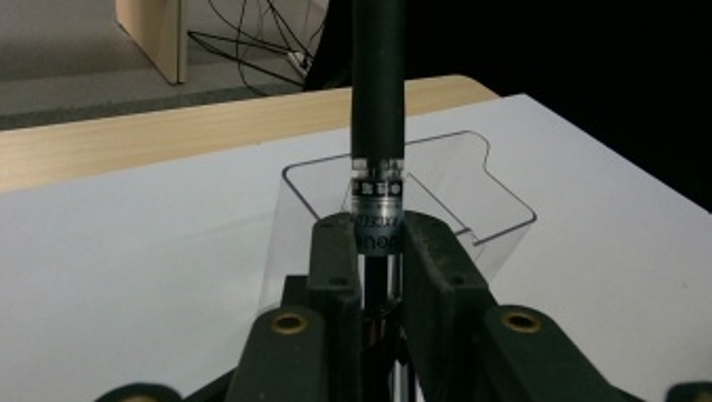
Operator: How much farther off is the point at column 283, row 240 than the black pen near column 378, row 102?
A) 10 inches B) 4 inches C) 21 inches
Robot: B) 4 inches
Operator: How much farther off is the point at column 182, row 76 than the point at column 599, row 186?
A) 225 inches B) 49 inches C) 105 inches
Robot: B) 49 inches
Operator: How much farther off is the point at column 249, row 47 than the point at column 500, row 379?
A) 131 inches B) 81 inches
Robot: B) 81 inches
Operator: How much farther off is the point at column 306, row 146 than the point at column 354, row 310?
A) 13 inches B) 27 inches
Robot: A) 13 inches
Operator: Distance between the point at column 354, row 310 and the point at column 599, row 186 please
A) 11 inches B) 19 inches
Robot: B) 19 inches
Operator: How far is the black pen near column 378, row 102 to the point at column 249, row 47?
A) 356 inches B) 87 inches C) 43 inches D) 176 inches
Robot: B) 87 inches
